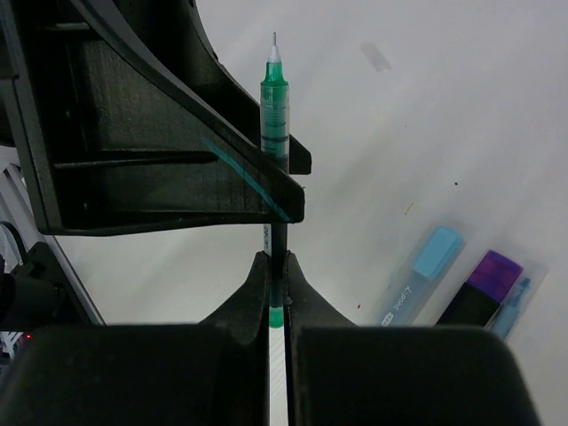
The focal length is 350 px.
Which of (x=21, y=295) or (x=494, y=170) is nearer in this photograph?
(x=494, y=170)

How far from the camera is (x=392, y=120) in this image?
1.142 feet

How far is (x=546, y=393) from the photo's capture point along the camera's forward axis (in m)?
0.234

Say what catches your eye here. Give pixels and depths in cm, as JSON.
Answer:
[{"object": "thin green pen", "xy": [273, 98], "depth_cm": 11.0}]

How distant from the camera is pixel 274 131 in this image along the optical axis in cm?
11.6

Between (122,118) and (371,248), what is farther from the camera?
(371,248)

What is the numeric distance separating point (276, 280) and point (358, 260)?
0.702 feet

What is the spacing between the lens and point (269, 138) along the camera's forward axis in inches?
4.64

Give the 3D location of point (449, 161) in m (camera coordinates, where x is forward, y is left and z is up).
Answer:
(0.312, -0.151, 0.047)

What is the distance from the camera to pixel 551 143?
11.24 inches

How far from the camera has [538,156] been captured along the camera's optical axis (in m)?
0.286

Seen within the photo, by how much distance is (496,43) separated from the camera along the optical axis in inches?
13.14

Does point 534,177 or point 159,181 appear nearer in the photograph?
point 159,181

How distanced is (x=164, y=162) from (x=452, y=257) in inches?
9.79

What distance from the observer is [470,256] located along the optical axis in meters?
0.280

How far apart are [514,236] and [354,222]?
0.129 meters

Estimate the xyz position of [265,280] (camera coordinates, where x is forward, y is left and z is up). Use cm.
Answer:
(11.2, 0.5, -2.1)

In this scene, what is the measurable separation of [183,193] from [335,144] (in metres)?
0.268
